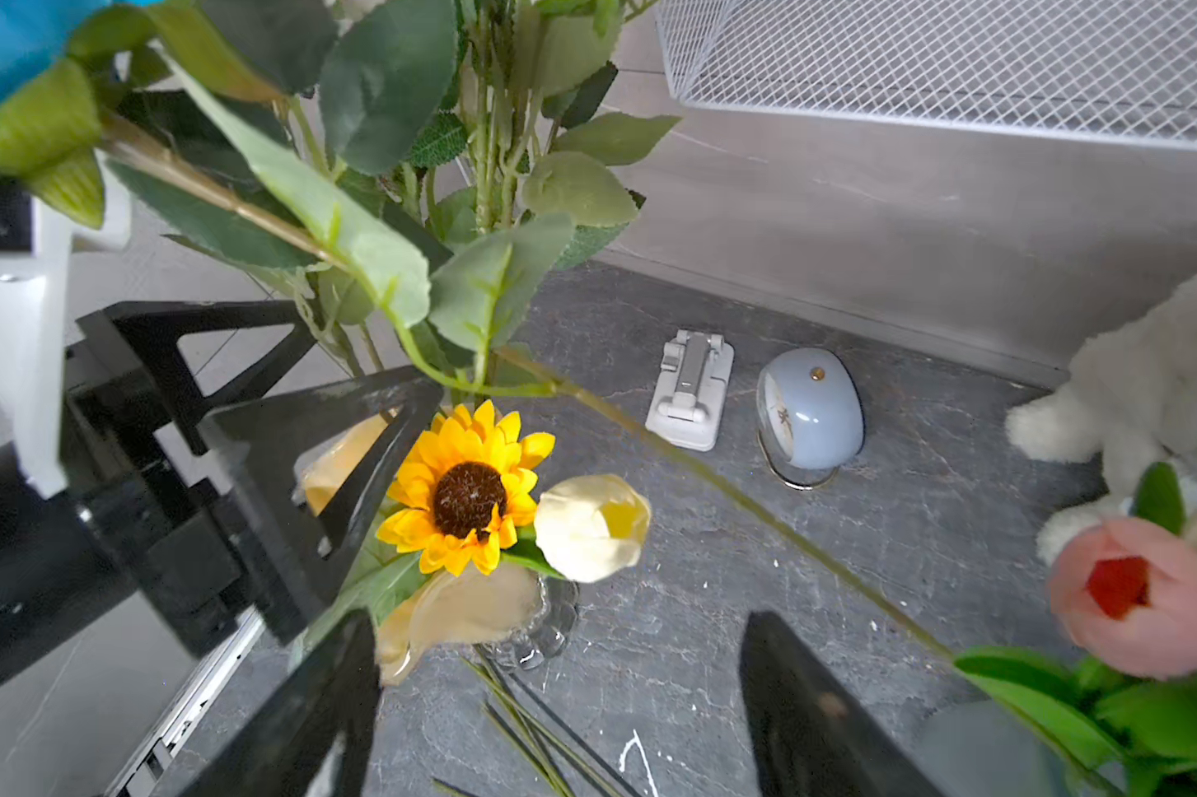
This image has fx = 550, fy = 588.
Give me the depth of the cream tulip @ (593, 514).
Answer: about 18.5 centimeters
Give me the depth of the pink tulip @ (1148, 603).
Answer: about 12.8 centimeters
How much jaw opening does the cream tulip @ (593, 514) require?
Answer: about 4.0 centimeters
